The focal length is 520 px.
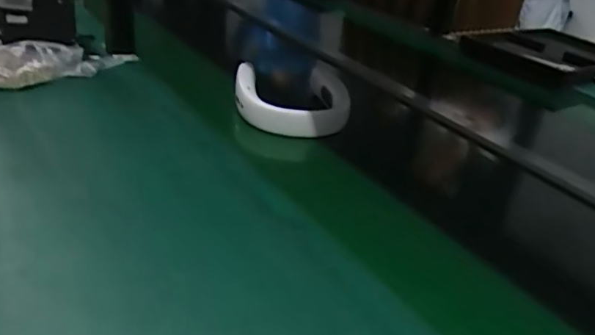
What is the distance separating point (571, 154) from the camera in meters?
1.55

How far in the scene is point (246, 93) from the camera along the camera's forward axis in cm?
76.5

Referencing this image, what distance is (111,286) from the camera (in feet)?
1.53

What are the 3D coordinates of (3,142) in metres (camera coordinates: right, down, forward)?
(-0.365, -0.031, 0.656)

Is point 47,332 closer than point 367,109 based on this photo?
Yes

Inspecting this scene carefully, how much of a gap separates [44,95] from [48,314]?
44.7cm

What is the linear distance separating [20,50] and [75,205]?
346 mm

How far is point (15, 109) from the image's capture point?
0.72 m

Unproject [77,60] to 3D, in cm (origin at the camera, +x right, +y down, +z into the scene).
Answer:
(-33.7, -16.3, 80.8)

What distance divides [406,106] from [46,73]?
0.90 meters

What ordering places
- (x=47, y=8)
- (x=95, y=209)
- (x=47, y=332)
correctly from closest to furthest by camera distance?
(x=47, y=332)
(x=95, y=209)
(x=47, y=8)

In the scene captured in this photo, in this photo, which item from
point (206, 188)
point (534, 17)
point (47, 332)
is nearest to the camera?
point (47, 332)

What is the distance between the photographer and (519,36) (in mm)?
1555

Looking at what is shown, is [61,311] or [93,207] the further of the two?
[93,207]

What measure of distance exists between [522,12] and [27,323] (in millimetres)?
1811

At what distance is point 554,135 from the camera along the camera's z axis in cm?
148.7

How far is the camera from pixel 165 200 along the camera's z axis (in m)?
0.59

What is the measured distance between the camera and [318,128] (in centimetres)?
83.8

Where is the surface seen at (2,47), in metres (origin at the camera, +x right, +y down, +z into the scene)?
(-0.435, -0.177, 0.782)

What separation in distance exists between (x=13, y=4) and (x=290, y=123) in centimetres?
46.7

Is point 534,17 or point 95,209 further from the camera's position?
point 534,17

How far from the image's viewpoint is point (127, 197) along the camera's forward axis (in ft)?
1.91

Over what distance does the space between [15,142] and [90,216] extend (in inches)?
8.24
